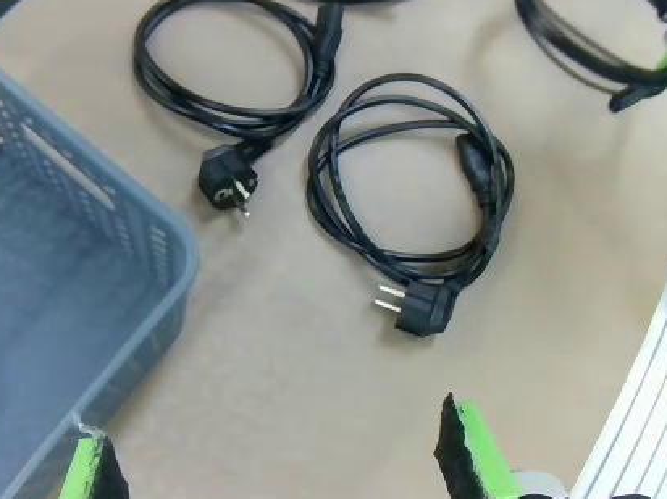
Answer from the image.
Which has the larger distance to the camera, the surface at (608, 386) or the surface at (189, 419)? Use a full sentence.
Answer:
Of the surface at (608, 386) and the surface at (189, 419), the one sitting further away is the surface at (608, 386).
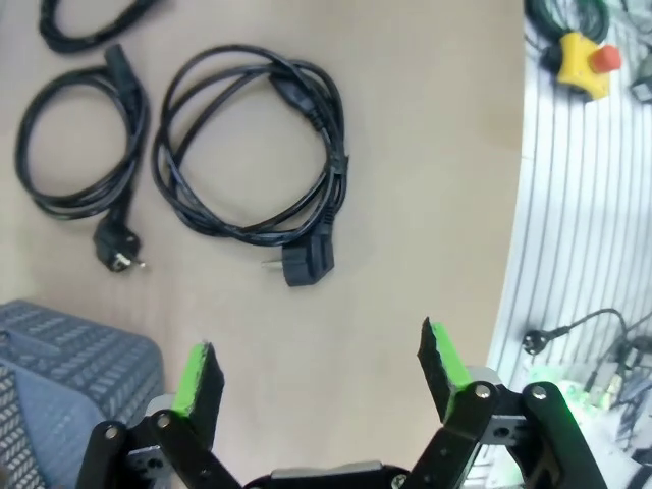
Which has the larger distance to the camera, the surface at (189, 264) or the surface at (596, 60)? Use a full sentence.
Answer:
Of the surface at (189, 264) and the surface at (596, 60), the one sitting further away is the surface at (596, 60).
